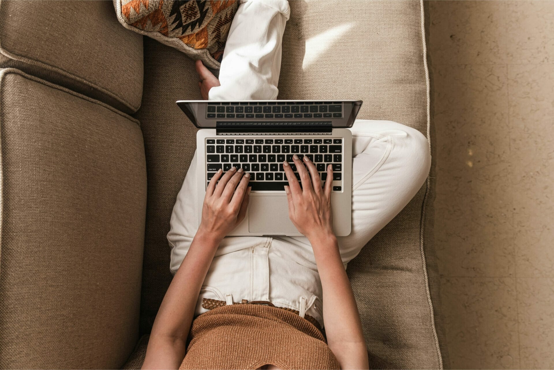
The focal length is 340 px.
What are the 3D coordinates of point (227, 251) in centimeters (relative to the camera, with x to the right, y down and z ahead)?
(-13, 17, 89)

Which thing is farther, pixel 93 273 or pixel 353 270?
pixel 353 270

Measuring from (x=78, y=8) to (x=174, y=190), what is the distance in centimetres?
50

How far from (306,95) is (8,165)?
2.44 feet

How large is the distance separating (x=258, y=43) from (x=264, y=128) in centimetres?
26

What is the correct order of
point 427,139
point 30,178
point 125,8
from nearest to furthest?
point 30,178 < point 125,8 < point 427,139

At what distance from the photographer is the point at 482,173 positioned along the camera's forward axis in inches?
53.3

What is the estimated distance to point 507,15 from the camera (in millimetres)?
1384

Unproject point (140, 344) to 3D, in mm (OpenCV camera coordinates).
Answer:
(-370, 432, 915)

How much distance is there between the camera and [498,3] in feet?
4.56

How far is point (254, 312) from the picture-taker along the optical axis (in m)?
0.79

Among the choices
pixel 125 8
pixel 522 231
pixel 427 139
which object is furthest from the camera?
pixel 522 231

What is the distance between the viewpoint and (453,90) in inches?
54.2

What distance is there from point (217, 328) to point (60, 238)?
1.23 ft

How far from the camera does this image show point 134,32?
913 millimetres

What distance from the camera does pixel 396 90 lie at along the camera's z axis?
0.99 metres

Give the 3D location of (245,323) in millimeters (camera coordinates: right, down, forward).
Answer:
(-73, 315, 768)

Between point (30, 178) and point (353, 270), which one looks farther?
point (353, 270)

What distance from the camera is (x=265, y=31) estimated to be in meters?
0.93

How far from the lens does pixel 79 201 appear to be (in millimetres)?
717

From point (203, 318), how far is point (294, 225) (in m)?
0.31

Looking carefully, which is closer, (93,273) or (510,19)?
(93,273)

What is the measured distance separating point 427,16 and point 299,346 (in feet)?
3.35
